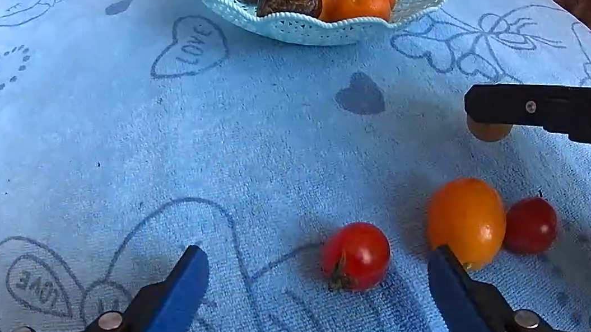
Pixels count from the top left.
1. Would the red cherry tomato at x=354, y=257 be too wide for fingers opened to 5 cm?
no
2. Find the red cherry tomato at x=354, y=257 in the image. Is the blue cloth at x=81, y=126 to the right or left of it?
left
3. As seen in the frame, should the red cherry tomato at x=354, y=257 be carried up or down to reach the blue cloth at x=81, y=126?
up
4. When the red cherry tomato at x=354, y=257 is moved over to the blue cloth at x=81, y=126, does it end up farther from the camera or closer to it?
farther
